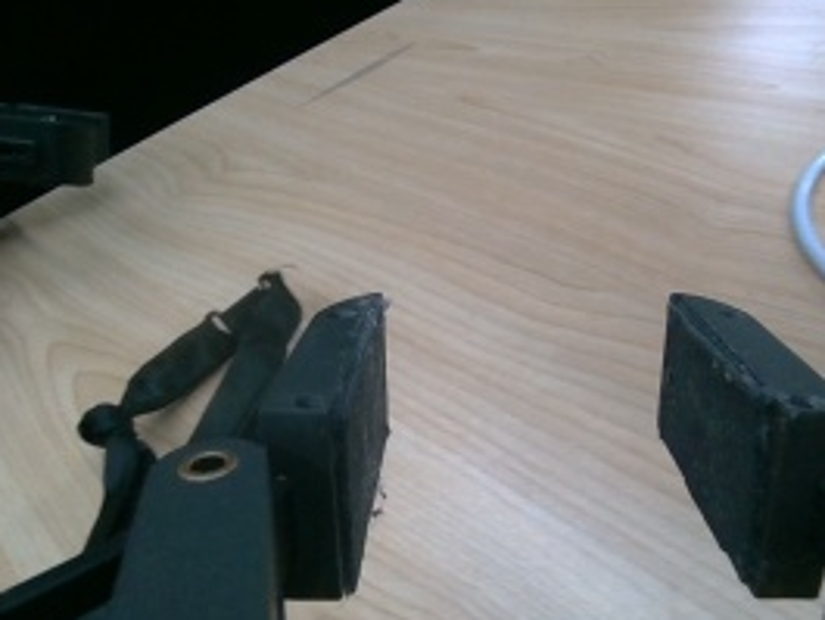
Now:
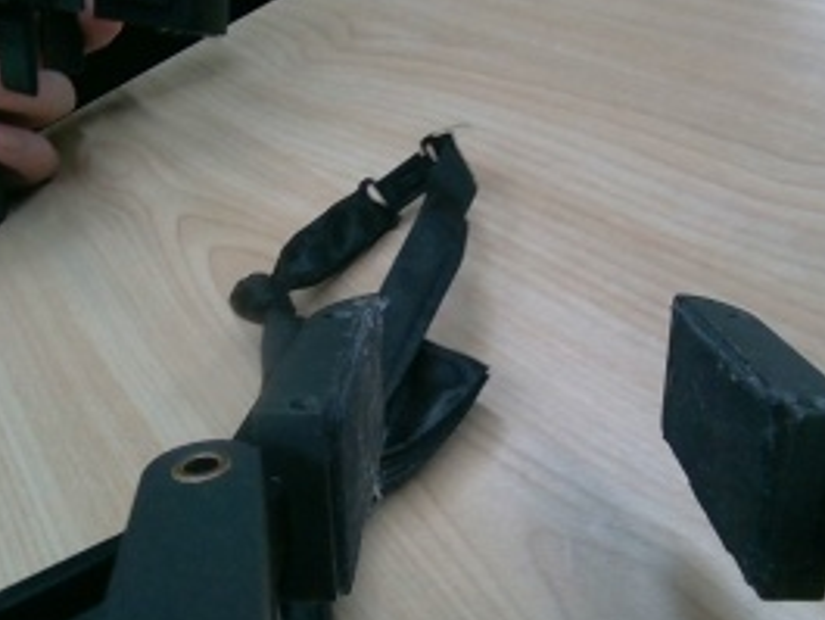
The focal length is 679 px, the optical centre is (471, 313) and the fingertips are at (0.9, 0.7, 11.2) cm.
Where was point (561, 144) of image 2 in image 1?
[387, 273]
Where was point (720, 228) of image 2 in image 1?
[501, 347]
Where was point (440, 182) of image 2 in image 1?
[266, 316]
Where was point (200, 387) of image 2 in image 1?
[53, 507]
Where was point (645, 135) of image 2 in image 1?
[455, 264]
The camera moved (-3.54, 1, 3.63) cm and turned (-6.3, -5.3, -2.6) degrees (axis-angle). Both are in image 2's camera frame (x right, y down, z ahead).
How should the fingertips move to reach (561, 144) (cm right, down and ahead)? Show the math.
In image 1: (387, 273)
Lens distortion: small
Corrected for the turn = (387, 273) rotated by (6.3, 5.3, 2.6) degrees = (453, 195)
Shift in x = 453 − 561 = -108 px
Pixels from centre = 453 − 471 = -18 px
Depth = (focal length × move right − pixels from centre × move ahead) ÷ shift = (679 × (-3.54) − (-18) × 3.63) ÷ (-108) = (-2403.66 − (-65.34)) ÷ (-108) = -2338.32 ÷ (-108) = 21.7 cm
Right of the camera = (x − centre x) × depth ÷ focal length = (561 − 471) × 21.7 ÷ 679 = 2.9 cm
Down from the camera = (y − centre y) × depth ÷ focal length = (144 − 313) × 21.7 ÷ 679 = -5.4 cm
Offset = (right, down, depth) − fingertips = (2.9, -5.4, 21.7) − (0.9, 0.7, 11.2) = (2.0, -6.1, 10.5) cm
Between the fingers? no
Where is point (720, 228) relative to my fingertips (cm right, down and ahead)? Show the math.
In image 1: (501, 347)
Lens distortion: small
Corrected for the turn = (501, 347) rotated by (6.3, 5.3, 2.6) degrees = (565, 275)
Shift in x = 565 − 720 = -155 px
Pixels from centre = 565 − 471 = 94 px
Depth = (focal length × move right − pixels from centre × move ahead) ÷ shift = (679 × (-3.54) − 94 × 3.63) ÷ (-155) = (-2403.66 − 341.22) ÷ (-155) = -2744.88 ÷ (-155) = 17.7 cm
Right of the camera = (x − centre x) × depth ÷ focal length = (720 − 471) × 17.7 ÷ 679 = 6.5 cm
Down from the camera = (y − centre y) × depth ÷ focal length = (228 − 313) × 17.7 ÷ 679 = -2.2 cm
Offset = (right, down, depth) − fingertips = (6.5, -2.2, 17.7) − (0.9, 0.7, 11.2) = (5.6, -2.9, 6.5) cm
Between the fingers? no
